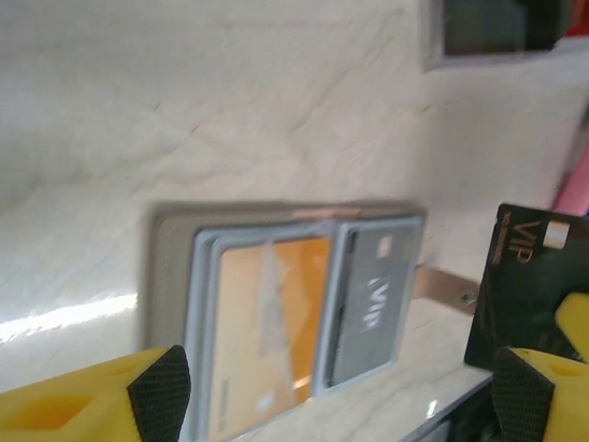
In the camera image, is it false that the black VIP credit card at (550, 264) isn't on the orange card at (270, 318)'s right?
yes
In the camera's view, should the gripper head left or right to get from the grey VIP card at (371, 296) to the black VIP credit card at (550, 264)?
right
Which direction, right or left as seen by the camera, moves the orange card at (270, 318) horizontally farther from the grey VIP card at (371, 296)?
left
